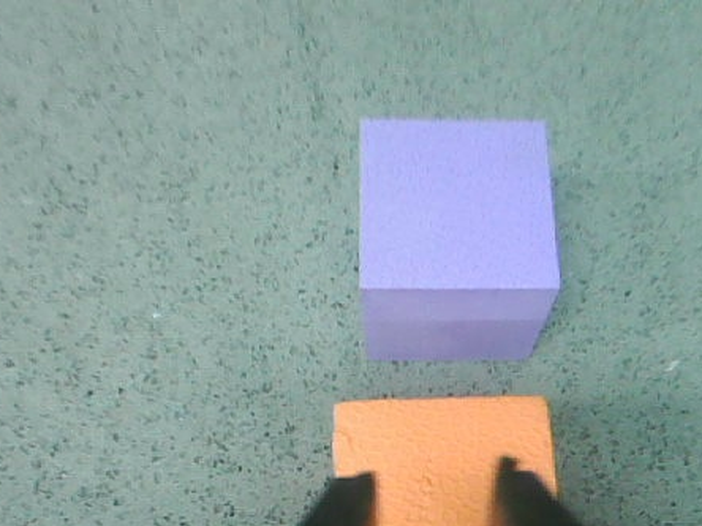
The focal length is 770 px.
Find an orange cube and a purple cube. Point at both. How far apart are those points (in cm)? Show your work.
Orange cube: pixel (434, 450), depth ≈ 21.6 cm
Purple cube: pixel (460, 277), depth ≈ 23.3 cm
Difference across the image ≈ 5.1 cm
Depth difference = 23.3 - 21.6 = 1.7 cm
Distance = √(difference across the image² + depth difference²) = √(5.1² + 1.7²) = 5.4 cm
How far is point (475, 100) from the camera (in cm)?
33.2
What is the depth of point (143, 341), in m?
0.284
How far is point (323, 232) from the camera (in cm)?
30.5
